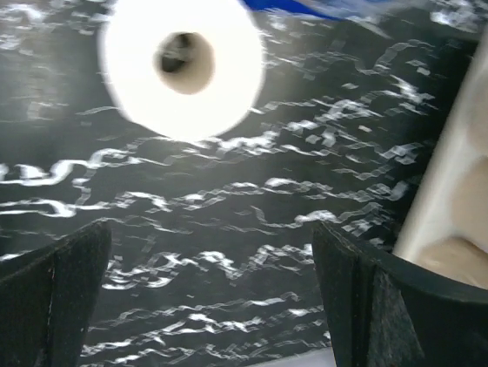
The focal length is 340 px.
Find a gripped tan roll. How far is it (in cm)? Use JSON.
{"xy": [479, 199], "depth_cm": 37.3}
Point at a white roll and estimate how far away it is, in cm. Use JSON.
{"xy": [191, 104], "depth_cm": 23.6}
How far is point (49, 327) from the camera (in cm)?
9.4
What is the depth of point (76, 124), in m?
0.318
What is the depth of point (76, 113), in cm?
31.4
